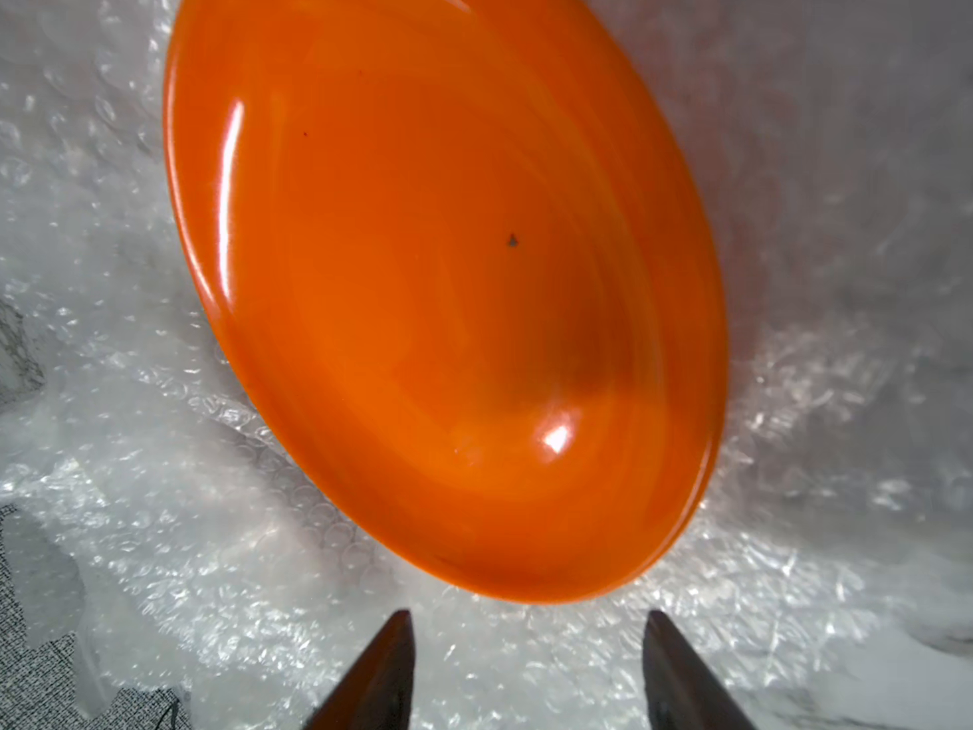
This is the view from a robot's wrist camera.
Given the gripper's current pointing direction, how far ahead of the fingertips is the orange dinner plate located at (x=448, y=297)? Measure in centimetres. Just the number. 3.8
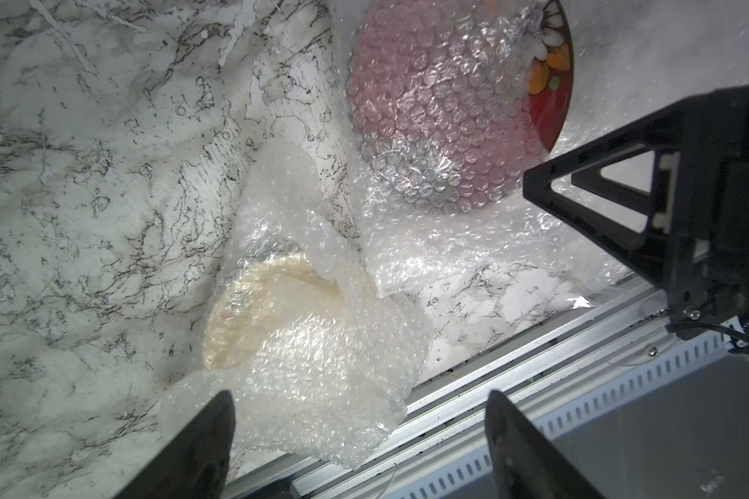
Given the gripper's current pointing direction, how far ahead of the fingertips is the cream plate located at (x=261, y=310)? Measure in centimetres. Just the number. 11.7
